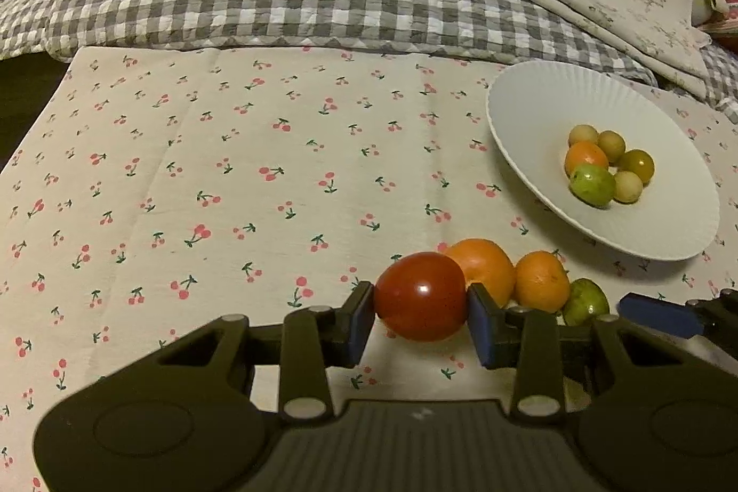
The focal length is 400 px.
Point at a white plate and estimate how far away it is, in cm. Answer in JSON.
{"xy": [534, 103], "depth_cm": 31.8}
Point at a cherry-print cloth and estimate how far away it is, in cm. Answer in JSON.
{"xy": [176, 189], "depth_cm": 23.4}
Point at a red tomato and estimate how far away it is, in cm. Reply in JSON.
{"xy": [419, 297], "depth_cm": 13.7}
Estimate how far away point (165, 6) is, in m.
0.311
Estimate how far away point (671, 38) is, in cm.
45.0
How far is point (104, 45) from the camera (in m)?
0.307
